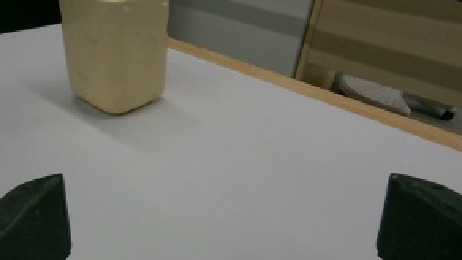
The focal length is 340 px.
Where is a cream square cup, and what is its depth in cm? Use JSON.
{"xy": [114, 10], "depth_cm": 28.1}
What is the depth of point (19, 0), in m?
0.993
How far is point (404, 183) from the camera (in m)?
0.080
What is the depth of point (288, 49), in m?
1.477
